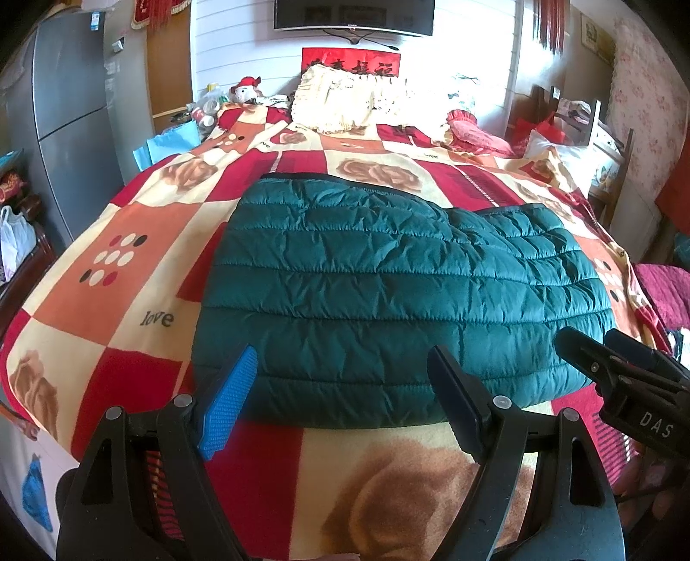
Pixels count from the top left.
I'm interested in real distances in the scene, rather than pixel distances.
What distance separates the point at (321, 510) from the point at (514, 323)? 210 mm.
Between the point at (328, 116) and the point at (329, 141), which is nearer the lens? The point at (329, 141).
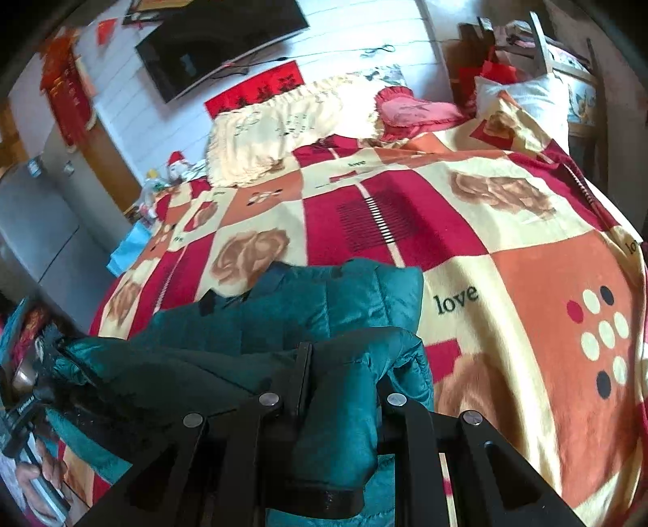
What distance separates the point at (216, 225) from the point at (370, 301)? 589 mm.
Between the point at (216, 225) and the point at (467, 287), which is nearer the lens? The point at (467, 287).
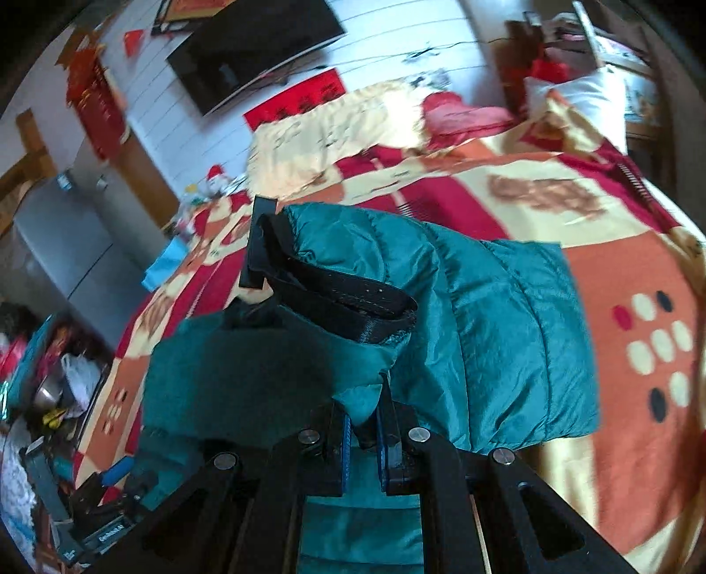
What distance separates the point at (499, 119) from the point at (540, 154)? 321 mm.
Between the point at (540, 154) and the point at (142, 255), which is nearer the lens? The point at (540, 154).
